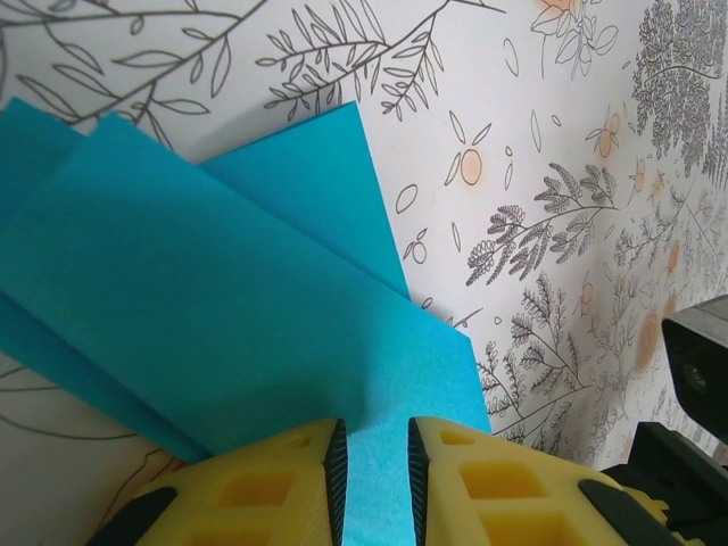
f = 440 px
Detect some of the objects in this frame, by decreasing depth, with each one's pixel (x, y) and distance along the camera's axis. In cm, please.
- blue paper sheet: [317, 175], 8.1 cm
- blue paper sheet: [238, 328], 7.4 cm

